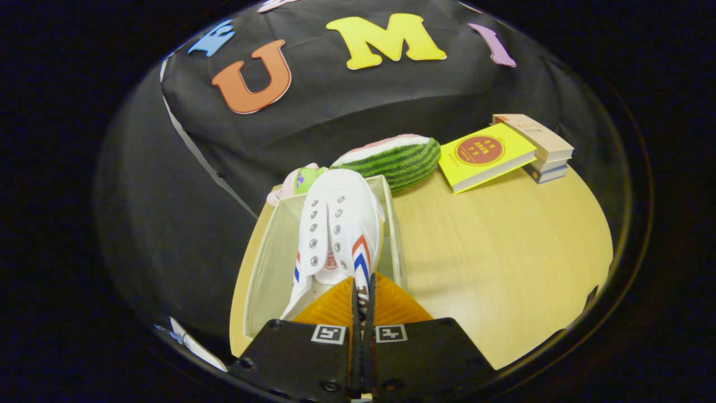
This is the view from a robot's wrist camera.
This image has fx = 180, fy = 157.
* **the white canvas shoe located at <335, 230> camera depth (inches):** 6.4
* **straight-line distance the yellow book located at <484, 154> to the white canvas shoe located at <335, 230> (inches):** 16.9
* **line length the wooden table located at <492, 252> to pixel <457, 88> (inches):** 24.5
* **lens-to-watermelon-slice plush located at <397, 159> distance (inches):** 14.6
